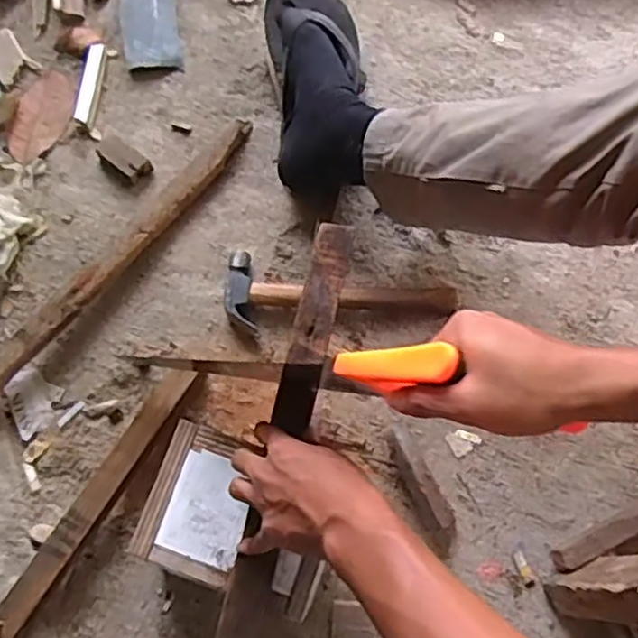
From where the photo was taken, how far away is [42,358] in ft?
2.448

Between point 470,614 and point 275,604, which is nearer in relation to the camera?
point 470,614

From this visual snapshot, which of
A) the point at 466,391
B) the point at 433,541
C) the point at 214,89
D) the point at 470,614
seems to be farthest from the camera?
the point at 214,89

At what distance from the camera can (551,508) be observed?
0.678 meters

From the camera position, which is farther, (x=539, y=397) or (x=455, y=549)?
(x=455, y=549)

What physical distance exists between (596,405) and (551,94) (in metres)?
0.315

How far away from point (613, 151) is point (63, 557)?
1.914 ft

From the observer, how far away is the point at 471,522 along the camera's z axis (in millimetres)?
677

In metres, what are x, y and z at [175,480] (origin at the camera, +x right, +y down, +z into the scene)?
(-0.123, 0.139, 0.600)

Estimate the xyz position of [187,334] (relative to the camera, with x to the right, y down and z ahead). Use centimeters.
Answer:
(-14.1, 1.7, 75.1)

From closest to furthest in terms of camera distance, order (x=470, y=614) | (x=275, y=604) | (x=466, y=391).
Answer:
(x=470, y=614) → (x=466, y=391) → (x=275, y=604)

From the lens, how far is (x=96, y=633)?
0.653 metres

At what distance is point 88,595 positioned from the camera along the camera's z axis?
26.32 inches

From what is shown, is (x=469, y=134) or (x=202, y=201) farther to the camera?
(x=202, y=201)

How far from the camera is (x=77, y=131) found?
2.759ft

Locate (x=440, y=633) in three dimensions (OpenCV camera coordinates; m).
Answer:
(0.062, 0.160, 0.348)

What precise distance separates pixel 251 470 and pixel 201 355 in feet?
0.814

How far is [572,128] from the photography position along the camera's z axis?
55.4cm

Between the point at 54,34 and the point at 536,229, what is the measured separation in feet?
2.150

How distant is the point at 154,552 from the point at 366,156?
41.8cm

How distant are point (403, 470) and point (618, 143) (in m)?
0.354

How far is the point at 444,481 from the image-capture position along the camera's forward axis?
2.271 ft

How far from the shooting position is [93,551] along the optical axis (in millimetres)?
680
